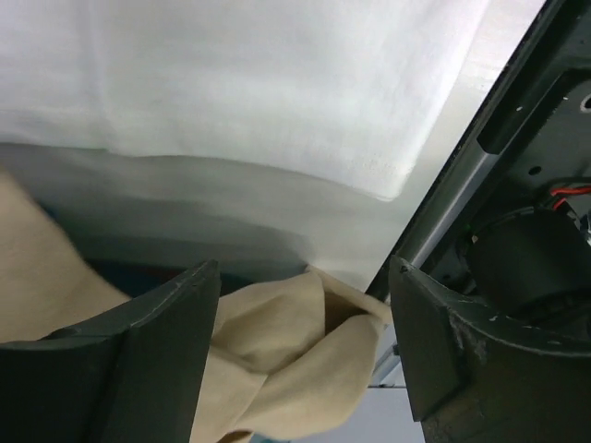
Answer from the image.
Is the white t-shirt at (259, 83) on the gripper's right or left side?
Left
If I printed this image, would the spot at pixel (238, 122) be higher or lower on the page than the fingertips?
Higher
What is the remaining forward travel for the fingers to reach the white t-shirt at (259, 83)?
Around 6.4 cm
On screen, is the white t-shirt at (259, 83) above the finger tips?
Yes
